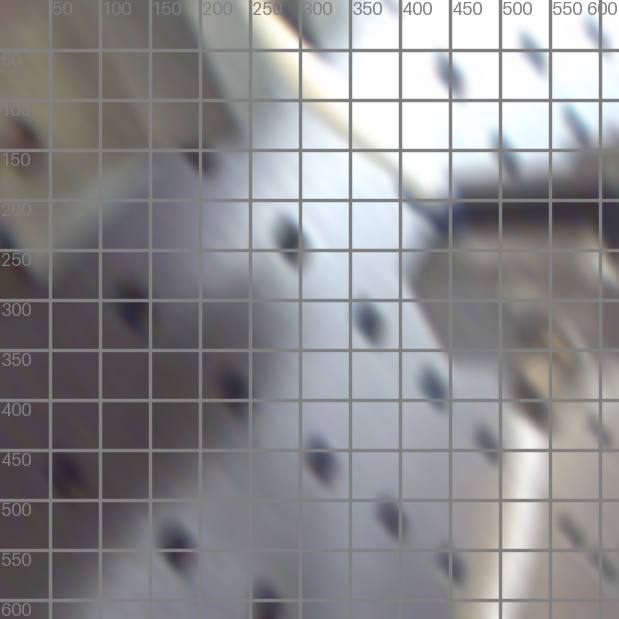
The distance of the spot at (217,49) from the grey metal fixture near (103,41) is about 1 inch.
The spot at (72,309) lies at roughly 5 inches from the camera.
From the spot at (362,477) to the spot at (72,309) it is 3 inches.
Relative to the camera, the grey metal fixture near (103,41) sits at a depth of 5 inches.
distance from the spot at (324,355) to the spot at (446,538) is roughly 2 inches
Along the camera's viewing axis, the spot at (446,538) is 8 inches out.
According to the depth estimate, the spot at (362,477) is 7 inches from the camera.
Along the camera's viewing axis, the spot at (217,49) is 4 inches out.
